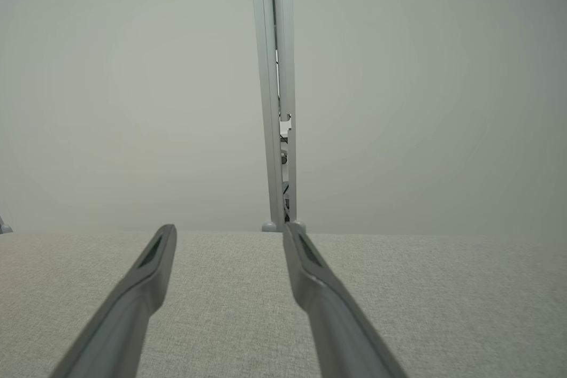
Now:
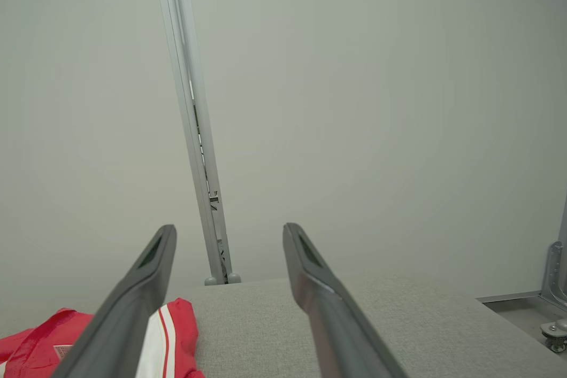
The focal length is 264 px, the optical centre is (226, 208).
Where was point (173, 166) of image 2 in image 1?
[237, 79]
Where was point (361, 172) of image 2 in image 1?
[511, 102]
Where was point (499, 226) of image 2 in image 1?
out of view
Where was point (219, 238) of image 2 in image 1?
[286, 184]
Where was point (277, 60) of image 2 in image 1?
out of view
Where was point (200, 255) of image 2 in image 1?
[260, 197]
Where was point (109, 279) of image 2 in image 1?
[158, 214]
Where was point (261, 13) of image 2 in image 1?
out of view
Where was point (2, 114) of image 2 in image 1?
[44, 12]
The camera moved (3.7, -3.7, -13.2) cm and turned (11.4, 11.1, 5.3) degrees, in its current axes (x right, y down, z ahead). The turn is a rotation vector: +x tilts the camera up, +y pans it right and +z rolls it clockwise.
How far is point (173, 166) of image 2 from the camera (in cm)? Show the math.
In image 1: (237, 79)
Lens distortion: small
Without the rotation = (237, 79) rotated by (-11.4, -11.1, -5.3) degrees = (177, 140)
Disparity in y = 140 - 166 = -26 px
Pixels from centre = 140 - 208 = -68 px
Depth = (focal length * move down - pixels from centre * move ahead) / disparity = (264 * (-3.7) - (-68) * (-13.2)) / (-26) = (-976.8 - 897.6) / (-26) = -1874.4 / (-26) = 72.1 cm
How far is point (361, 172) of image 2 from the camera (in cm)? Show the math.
In image 1: (511, 102)
Lens distortion: too large to triangulate
Depth: about 69.6 cm
